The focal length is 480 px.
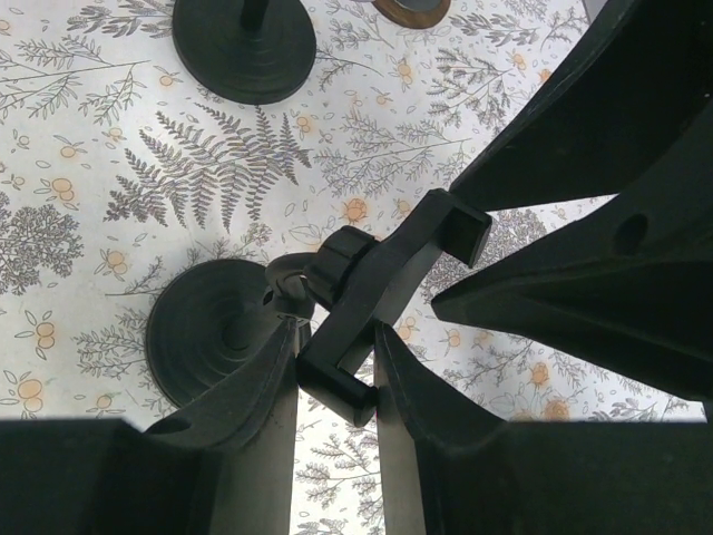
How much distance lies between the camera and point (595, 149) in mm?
150

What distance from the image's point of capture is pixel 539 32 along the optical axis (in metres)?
0.511

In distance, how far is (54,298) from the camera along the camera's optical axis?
300 mm

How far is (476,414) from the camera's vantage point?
8.0cm

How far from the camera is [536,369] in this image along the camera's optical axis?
1.410 feet

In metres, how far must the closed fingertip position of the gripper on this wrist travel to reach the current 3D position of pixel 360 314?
0.017

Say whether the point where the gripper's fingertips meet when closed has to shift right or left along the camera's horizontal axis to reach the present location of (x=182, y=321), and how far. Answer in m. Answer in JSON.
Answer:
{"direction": "left", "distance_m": 0.110}

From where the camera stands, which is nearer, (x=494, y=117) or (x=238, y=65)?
(x=238, y=65)

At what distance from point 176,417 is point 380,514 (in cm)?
32.2

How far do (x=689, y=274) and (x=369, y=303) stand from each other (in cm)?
7.7

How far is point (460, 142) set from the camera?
17.51 inches

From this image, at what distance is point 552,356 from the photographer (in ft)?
1.441

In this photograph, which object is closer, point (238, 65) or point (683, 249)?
point (683, 249)

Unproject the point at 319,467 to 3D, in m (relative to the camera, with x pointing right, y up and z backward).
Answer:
(-0.027, -0.144, -0.343)

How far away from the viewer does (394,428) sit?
0.086 metres

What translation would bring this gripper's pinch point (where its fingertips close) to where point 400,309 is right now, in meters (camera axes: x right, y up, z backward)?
(0.020, 0.007, -0.008)

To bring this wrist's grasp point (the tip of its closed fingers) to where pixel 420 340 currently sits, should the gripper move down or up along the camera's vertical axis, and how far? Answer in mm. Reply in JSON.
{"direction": "down", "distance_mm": 39}

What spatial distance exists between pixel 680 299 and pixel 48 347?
0.328 m

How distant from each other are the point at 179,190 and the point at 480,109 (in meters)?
0.289

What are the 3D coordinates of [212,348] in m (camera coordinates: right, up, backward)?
(-0.096, -0.054, -0.317)

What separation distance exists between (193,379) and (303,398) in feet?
0.266

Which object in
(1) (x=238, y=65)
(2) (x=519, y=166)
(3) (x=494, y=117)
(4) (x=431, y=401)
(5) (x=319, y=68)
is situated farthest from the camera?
(3) (x=494, y=117)

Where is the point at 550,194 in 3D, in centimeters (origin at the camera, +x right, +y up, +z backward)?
(6.8, 2.6, -17.0)

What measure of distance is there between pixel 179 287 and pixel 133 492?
0.300 metres

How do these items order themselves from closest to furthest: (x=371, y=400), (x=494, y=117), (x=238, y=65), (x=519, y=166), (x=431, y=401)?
(x=431, y=401), (x=371, y=400), (x=519, y=166), (x=238, y=65), (x=494, y=117)

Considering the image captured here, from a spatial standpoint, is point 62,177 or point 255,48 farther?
point 255,48

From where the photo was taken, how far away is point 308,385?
0.128m
